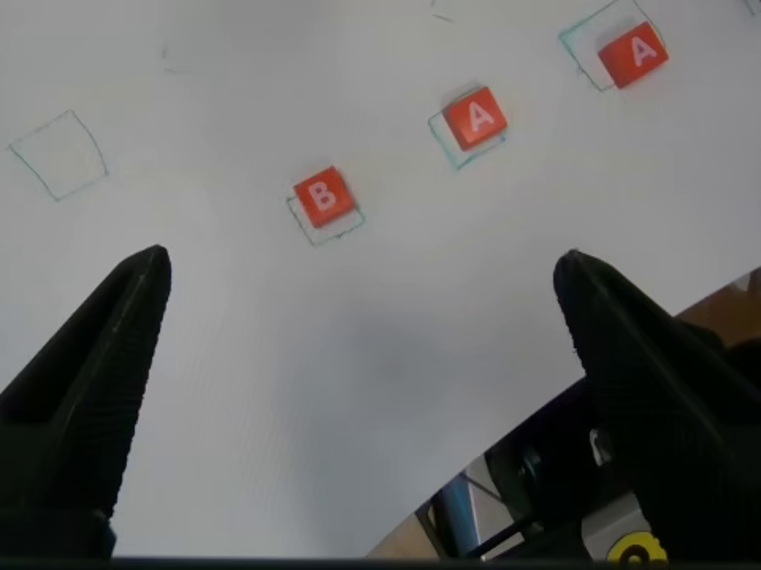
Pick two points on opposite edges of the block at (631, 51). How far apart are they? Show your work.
True span ≈ 2.8 cm
Opposite edges: (622, 36), (644, 73)
Span in the image = √((644 − 622)² + (73 − 36)²) = 43 px
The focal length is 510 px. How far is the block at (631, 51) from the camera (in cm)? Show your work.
Distance from the camera = focal length × true span ÷ span in the image = 510 × 2.8 ÷ 43 = 33.2 cm
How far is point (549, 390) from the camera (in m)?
0.350
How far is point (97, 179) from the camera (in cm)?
34.4
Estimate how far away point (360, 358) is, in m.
0.349
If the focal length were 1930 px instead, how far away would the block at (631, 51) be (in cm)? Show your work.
Distance from the camera = focal length × true span ÷ span in the image = 1930 × 2.8 ÷ 43 = 125.7 cm
